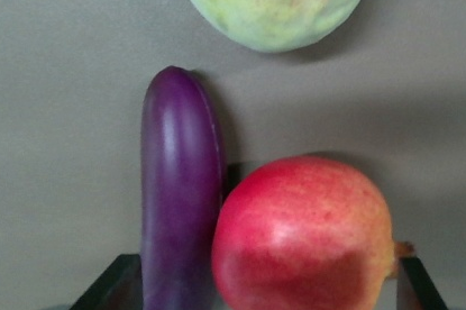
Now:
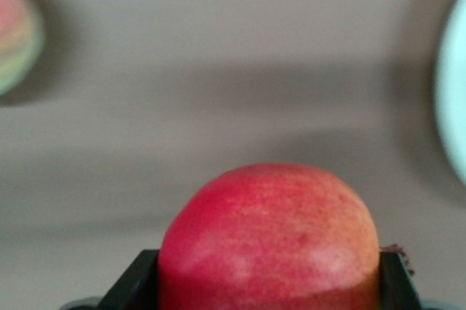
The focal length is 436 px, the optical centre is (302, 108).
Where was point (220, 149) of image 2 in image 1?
out of view
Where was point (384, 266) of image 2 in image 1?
on the gripper
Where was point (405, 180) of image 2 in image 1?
out of view
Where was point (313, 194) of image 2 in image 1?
moved
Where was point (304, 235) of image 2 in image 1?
moved
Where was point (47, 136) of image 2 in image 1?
[354, 93]
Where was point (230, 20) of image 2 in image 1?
out of view
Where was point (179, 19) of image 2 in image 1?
out of view
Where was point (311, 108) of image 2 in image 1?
out of view
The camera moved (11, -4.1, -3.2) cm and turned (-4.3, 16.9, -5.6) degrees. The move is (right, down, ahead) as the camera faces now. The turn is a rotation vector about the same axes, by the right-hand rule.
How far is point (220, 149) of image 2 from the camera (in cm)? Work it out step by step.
In image 1: out of view, so can't triangulate
Depth ~ 27.8 cm
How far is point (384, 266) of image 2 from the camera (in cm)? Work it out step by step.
In image 1: it moves with the camera, so can't triangulate
Depth ~ 13.8 cm
